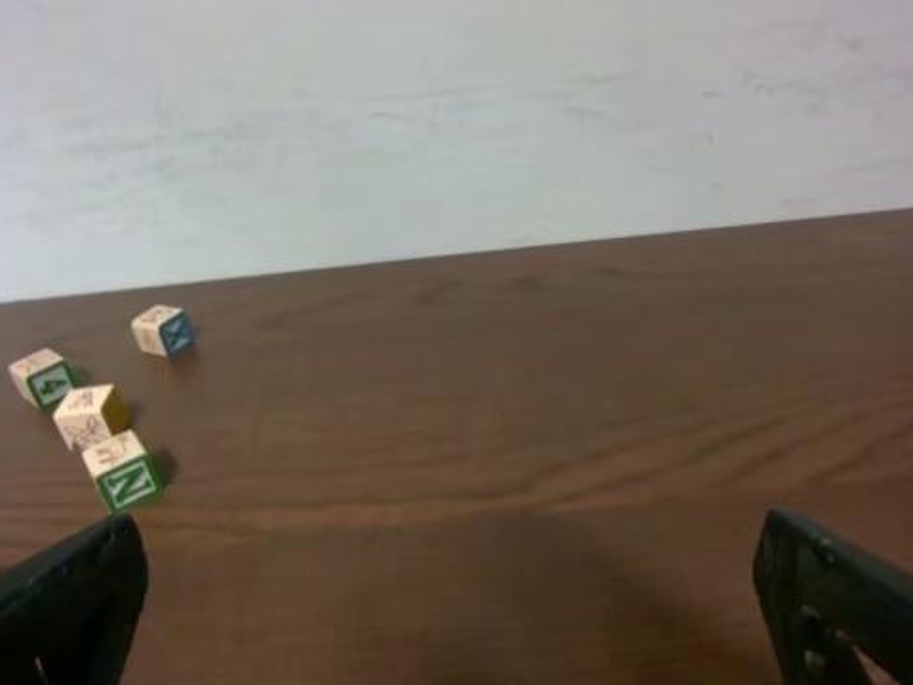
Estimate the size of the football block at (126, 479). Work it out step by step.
Actual size: about 4.2 cm
Opposite edges: (107, 439), (139, 504)
Size in the image = sqrt((139 - 107)^2 + (504 - 439)^2) = 72 px
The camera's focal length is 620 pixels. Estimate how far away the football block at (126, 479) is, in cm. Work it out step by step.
Depth = focal length * actual size / size in the image = 620 * 4.2 / 72 = 36.2 cm
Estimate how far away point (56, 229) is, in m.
0.585
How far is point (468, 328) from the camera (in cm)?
48.9
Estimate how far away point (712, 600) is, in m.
0.266
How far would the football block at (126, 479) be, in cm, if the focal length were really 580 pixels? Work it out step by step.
Depth = focal length * actual size / size in the image = 580 * 4.2 / 72 = 33.8 cm
